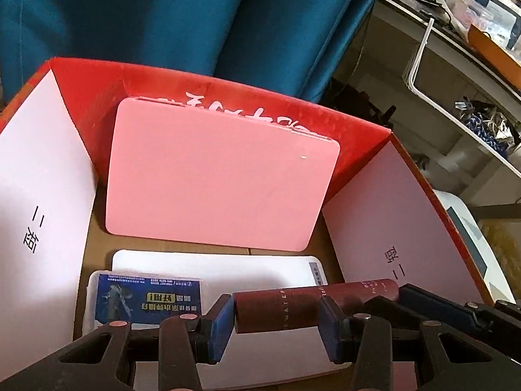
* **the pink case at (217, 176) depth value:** 23.9 centimeters
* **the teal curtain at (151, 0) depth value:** 21.6 centimeters
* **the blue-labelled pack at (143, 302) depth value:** 17.6 centimeters
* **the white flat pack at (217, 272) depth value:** 24.8 centimeters
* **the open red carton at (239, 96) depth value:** 22.8 centimeters
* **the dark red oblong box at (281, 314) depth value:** 15.1 centimeters
